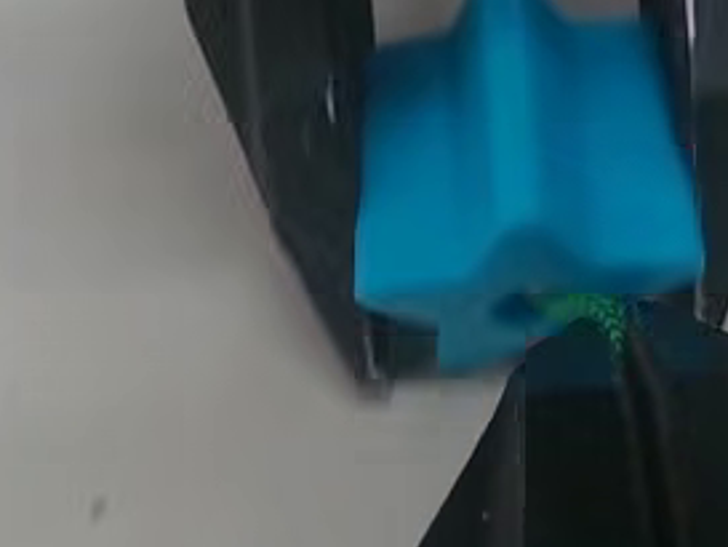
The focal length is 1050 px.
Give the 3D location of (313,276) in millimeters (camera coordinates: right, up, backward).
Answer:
(-5, 0, -101)

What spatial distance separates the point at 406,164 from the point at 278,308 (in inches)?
1.04

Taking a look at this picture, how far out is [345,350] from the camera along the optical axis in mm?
106

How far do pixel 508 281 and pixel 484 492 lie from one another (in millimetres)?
25

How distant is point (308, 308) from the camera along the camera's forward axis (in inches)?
4.62

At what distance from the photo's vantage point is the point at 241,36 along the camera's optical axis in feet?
0.330

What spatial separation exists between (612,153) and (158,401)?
0.175ft

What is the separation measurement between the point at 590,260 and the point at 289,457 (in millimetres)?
38

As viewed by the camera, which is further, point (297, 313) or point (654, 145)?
point (297, 313)

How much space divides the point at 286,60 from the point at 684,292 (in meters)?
0.043

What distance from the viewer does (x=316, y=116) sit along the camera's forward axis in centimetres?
9.9

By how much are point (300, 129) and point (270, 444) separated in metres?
0.032

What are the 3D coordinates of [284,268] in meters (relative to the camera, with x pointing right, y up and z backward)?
(-0.009, 0.001, -0.120)

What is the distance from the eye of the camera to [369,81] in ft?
0.349

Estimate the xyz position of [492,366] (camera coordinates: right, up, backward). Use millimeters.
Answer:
(13, -10, -109)

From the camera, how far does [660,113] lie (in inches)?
3.88

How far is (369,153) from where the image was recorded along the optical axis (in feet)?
0.334

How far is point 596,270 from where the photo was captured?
0.090 m

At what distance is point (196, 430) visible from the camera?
11.1 cm
